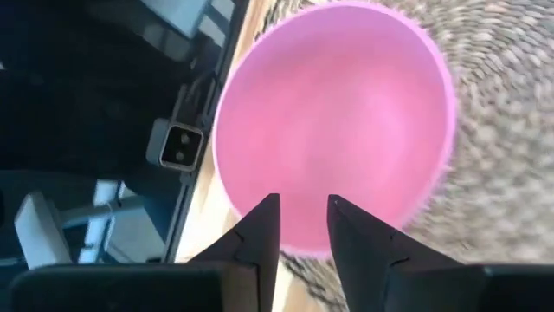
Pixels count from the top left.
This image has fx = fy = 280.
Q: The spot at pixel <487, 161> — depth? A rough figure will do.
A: Looks like 18 cm.
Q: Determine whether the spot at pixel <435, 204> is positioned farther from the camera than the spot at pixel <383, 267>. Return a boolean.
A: True
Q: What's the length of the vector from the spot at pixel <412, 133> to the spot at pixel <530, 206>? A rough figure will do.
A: That's roughly 8 cm.
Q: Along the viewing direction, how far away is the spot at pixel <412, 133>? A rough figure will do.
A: 18 cm.
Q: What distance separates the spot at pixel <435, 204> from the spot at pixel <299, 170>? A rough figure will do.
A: Around 10 cm.
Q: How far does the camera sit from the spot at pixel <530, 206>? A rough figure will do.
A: 16 cm.
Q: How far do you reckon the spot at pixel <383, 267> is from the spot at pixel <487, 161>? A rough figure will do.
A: I get 16 cm.
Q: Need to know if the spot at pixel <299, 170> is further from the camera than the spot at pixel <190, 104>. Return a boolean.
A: False
